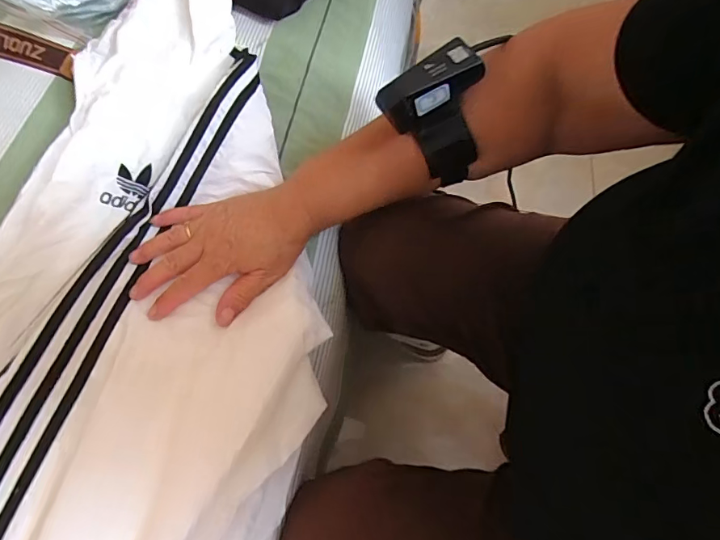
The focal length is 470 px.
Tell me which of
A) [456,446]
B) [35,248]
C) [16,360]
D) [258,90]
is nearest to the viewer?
[16,360]

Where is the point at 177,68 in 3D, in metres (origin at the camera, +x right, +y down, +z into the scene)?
(-0.191, -0.213, 0.451)

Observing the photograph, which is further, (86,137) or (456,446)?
(456,446)

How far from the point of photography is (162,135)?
0.428m

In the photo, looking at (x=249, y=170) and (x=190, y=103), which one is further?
(x=190, y=103)

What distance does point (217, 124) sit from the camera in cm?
40.7

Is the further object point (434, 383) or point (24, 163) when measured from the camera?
point (434, 383)

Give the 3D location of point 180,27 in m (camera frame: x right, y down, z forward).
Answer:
(-0.188, -0.257, 0.450)

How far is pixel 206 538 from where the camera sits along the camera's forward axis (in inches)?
11.76

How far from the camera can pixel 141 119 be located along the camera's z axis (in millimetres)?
420

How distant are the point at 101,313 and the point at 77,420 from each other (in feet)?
0.272

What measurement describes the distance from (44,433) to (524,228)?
0.421 metres

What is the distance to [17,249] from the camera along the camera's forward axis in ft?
1.143

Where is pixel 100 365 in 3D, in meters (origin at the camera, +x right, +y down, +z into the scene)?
(-0.203, 0.074, 0.344)

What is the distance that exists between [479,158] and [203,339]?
25.3 cm

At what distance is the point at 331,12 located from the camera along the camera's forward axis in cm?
51.6

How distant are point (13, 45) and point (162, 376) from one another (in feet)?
1.418

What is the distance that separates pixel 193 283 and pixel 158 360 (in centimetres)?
6.5

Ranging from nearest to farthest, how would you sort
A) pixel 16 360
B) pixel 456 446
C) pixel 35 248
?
pixel 16 360 < pixel 35 248 < pixel 456 446

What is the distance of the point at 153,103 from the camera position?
1.408 feet

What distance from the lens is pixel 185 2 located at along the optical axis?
45.5 cm

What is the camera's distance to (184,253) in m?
0.368

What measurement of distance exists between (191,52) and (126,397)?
352 millimetres
